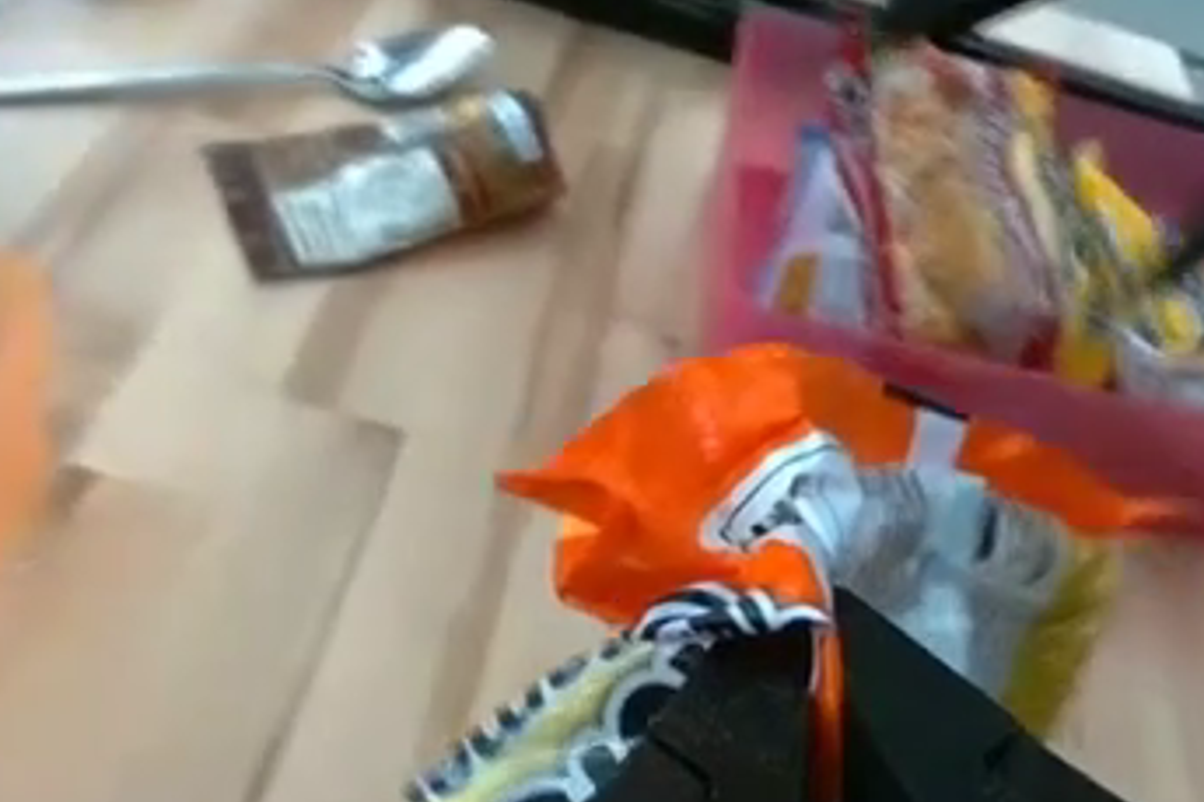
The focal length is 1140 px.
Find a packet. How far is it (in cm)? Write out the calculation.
Position in the image: (351, 194)
Endpoints: (230, 216), (553, 155)
Size in pixels = √((553 − 230)² + (216 − 155)²) = 329 px
Real size ≈ 12.1 cm
Distance = focal length × real size ÷ size in pixels = 1140 × 12.1 ÷ 329 = 41.9 cm
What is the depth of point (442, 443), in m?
0.370
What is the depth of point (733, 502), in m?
0.104
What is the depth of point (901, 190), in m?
0.366
